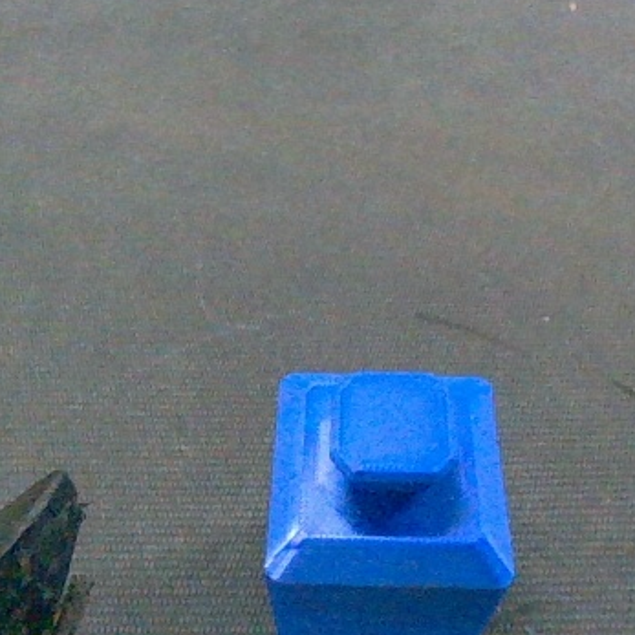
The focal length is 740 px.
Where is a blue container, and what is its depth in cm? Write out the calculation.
Location: (390, 555)
Endpoints: (269, 523), (507, 523)
Size in pixels = 507 - 269 = 238 px
Physical size ≈ 4.3 cm
Distance from the camera = focal length * physical size / size in pixels = 740 * 4.3 / 238 = 13.4 cm
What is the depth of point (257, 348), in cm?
25.2
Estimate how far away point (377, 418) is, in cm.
12.5
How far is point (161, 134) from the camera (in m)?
0.33
